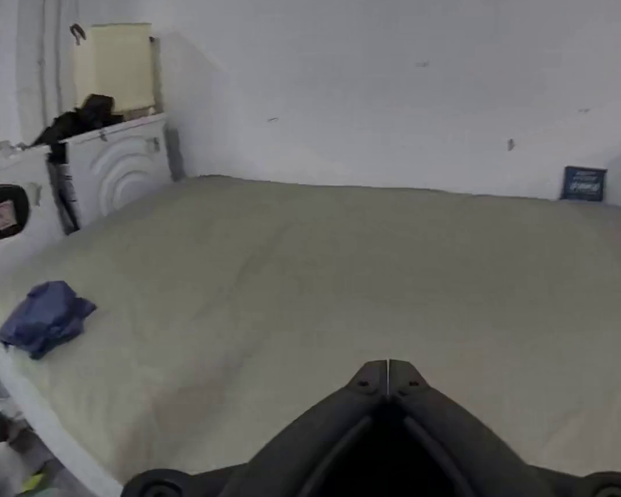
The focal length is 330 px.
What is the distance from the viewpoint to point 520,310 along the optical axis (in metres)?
0.48

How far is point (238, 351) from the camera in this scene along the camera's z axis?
503 millimetres

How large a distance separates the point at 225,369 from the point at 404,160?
1002 millimetres

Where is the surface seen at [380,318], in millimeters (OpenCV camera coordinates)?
(113, 119, 532)

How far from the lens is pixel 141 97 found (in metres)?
1.45

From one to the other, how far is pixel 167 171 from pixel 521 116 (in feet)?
5.33

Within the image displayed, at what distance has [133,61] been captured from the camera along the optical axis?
1.35 m

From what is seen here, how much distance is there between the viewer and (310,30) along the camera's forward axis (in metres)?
1.11

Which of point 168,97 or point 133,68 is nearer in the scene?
point 133,68

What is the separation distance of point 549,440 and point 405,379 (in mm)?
355

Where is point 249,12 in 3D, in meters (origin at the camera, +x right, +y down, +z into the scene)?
(-0.324, -0.996, 1.186)

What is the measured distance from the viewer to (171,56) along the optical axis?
1.47 meters

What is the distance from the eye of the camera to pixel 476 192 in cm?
110.6

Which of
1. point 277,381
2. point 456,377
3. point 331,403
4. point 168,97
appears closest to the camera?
point 331,403

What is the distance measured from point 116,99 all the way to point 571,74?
1923 millimetres

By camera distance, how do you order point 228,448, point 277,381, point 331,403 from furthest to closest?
point 277,381, point 228,448, point 331,403

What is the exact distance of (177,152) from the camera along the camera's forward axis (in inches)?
66.93

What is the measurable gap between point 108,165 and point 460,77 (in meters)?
1.46

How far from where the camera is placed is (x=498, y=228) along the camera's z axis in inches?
30.29

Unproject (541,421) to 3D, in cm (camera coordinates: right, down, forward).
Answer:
(26.5, 22.4, 29.8)

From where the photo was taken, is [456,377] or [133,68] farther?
[133,68]

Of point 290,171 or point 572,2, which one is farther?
point 290,171

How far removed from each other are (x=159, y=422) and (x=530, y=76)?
1334 mm
